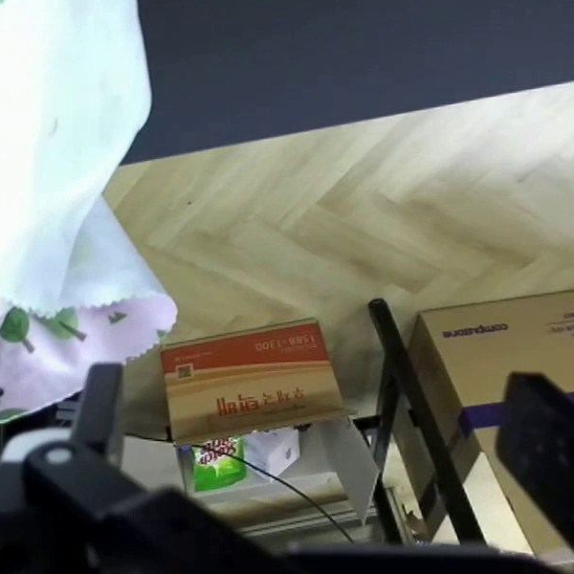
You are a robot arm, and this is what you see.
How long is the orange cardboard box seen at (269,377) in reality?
426mm or so.
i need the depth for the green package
I'd estimate 1720mm.
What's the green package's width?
I'd say 118mm.
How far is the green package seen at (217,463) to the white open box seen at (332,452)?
Somewhere around 414mm.
